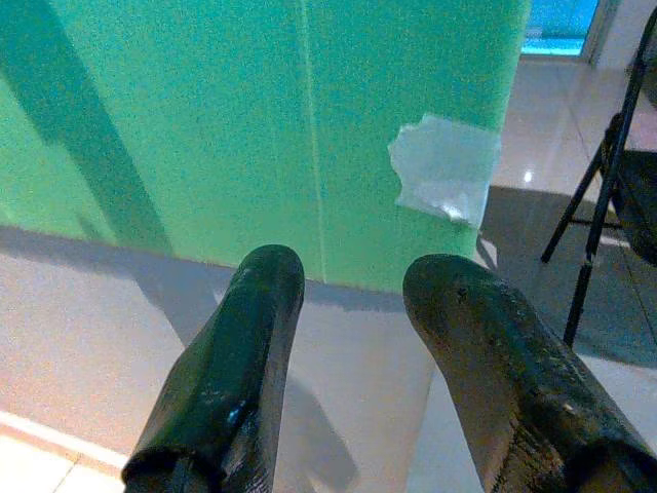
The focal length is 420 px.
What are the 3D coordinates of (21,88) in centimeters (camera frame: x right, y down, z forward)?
(-16.7, -8.5, 22.6)

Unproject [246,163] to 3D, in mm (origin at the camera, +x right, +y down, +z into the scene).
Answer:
(-40, -40, 209)

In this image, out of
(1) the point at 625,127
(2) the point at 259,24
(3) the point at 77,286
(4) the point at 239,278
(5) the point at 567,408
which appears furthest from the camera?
(1) the point at 625,127

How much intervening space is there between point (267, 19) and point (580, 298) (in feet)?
2.749

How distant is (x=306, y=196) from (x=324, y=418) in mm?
250

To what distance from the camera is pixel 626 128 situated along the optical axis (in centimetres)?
77.2

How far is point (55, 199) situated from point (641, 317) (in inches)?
42.87

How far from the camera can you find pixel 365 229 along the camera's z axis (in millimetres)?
212

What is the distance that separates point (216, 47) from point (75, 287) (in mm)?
287

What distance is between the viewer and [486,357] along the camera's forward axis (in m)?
0.066

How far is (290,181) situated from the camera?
208 millimetres

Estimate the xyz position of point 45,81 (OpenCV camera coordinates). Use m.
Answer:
(-0.148, -0.085, 0.218)

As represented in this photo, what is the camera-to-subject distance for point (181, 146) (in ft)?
0.708

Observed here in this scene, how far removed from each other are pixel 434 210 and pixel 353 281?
6.8 cm

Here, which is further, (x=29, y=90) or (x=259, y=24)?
(x=29, y=90)

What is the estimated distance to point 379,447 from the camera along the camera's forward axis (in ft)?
1.253

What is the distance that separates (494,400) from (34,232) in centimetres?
37.0

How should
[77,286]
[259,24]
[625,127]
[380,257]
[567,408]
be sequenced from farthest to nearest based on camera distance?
[625,127] > [77,286] > [380,257] > [259,24] > [567,408]

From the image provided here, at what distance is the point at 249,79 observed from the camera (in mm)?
181

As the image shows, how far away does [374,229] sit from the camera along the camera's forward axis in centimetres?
21.0

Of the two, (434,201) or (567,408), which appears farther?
(434,201)

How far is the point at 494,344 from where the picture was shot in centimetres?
6.4

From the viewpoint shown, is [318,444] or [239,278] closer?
[239,278]
